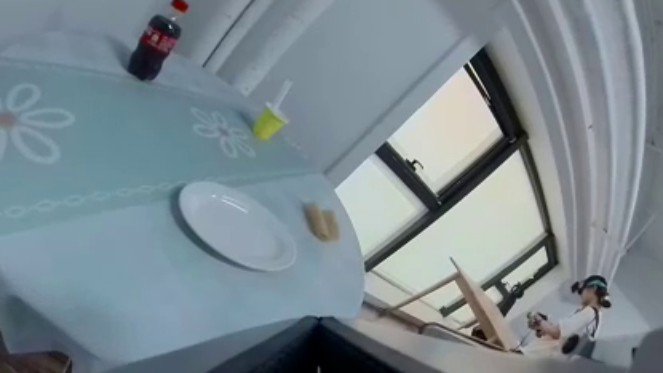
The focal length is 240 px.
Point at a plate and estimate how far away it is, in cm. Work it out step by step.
Pixel: (235, 226)
Edge pixels: (179, 191), (292, 263)
Size in the image = √((292 - 179)² + (263 - 191)²) = 134 px
Real size ≈ 17.3 cm
Depth = focal length · real size / size in the image = 240 · 17.3 / 134 = 31.0 cm
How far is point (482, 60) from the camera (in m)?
1.132
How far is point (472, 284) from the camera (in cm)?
161.8
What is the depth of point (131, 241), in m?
0.193
